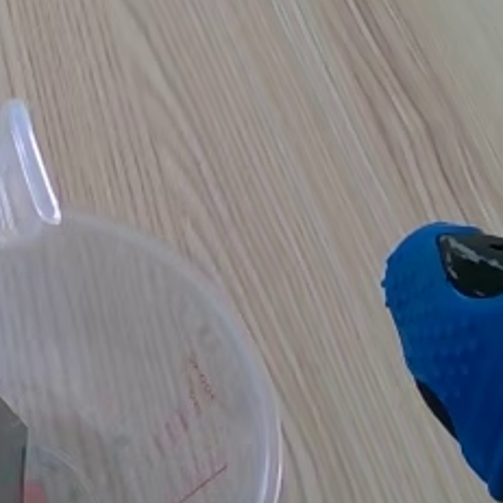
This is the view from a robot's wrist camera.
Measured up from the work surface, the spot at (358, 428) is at zero centimetres.
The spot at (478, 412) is sixteen centimetres above the work surface.
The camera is twenty-five centimetres above the work surface.
